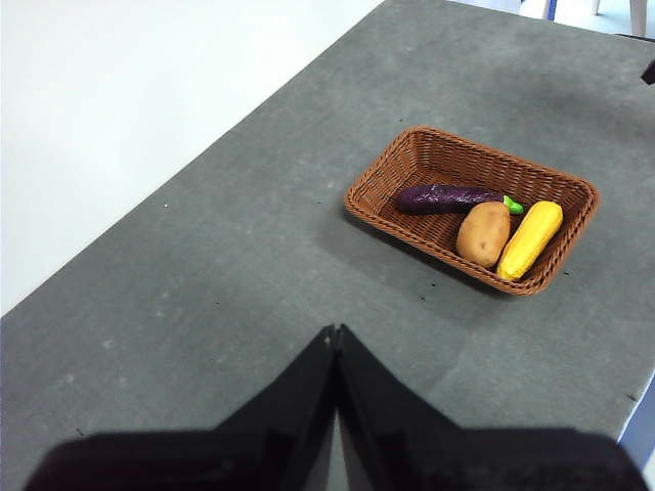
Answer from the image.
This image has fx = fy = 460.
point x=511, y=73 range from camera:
84.7 centimeters
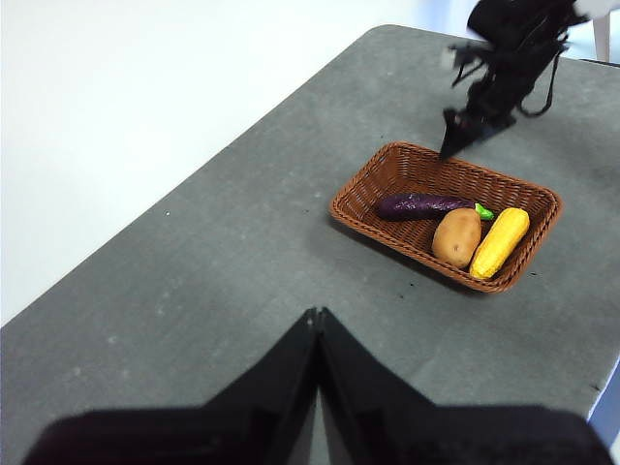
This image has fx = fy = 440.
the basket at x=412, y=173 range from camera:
74.7 centimeters
